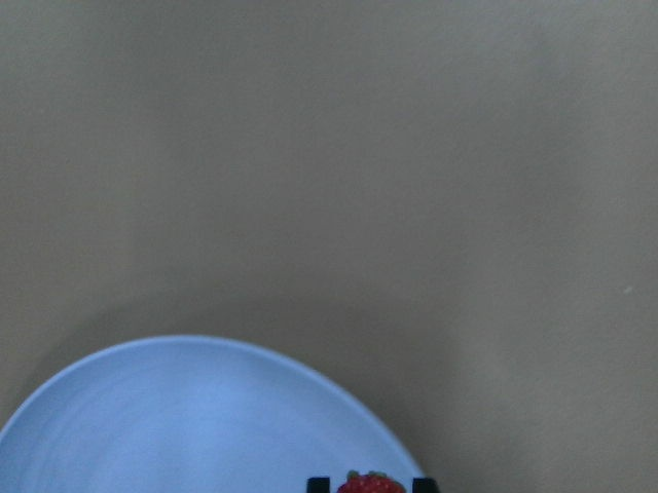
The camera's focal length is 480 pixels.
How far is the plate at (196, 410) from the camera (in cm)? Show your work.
True size ≈ 16.8 cm
Edges: (13, 414), (372, 414)
Size in the image = 372 − 13 = 359 px
Distance = focal length × true size / size in the image = 480 × 16.8 / 359 = 22.5 cm
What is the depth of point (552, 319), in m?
0.21
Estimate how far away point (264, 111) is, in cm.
22.7
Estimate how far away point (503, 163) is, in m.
0.21
